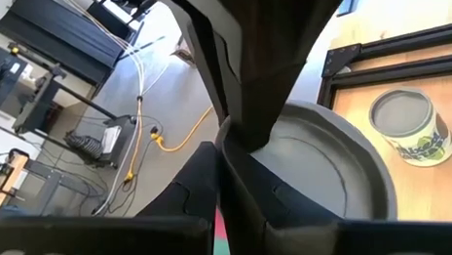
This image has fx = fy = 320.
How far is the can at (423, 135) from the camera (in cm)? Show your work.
True span ≈ 10.4 cm
Edges: (383, 93), (446, 159)
Apparent span = √((446 - 383)² + (159 - 93)²) = 91 px
Depth = focal length × true span / apparent span = 320 × 10.4 / 91 = 36.6 cm
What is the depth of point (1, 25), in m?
4.052
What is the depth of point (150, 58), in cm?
412.7
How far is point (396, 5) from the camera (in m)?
0.531
